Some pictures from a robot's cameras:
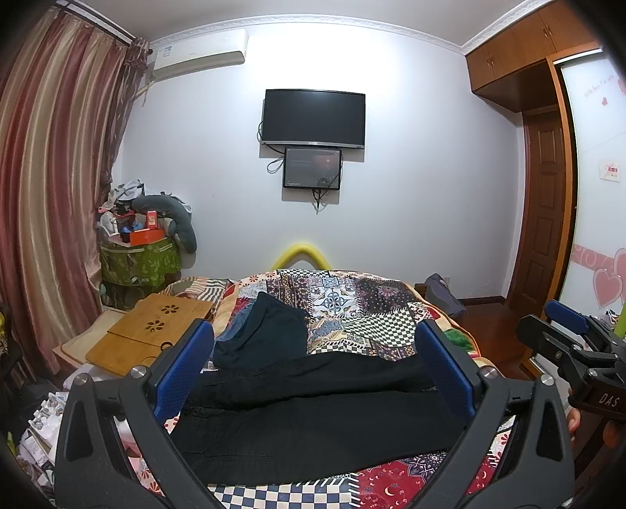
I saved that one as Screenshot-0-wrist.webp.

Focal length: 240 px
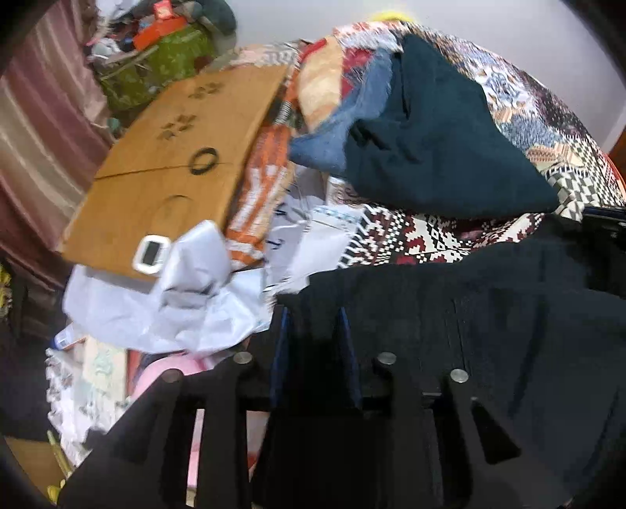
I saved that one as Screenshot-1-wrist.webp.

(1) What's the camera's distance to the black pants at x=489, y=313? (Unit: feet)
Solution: roughly 0.4 ft
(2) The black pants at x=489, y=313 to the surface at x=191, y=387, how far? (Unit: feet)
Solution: roughly 0.5 ft
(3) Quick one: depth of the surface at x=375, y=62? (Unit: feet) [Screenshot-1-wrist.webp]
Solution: roughly 0.9 ft
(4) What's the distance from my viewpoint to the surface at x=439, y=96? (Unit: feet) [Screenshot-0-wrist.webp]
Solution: roughly 4.9 ft
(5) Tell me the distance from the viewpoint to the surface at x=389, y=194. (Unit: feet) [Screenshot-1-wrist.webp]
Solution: roughly 0.6 ft
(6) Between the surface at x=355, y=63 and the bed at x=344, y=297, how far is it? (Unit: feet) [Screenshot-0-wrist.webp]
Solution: roughly 5.7 ft
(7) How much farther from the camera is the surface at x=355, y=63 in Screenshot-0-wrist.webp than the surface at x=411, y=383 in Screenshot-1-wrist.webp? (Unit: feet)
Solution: 4.5 ft
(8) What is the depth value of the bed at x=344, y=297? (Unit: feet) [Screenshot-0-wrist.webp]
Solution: roughly 3.1 ft
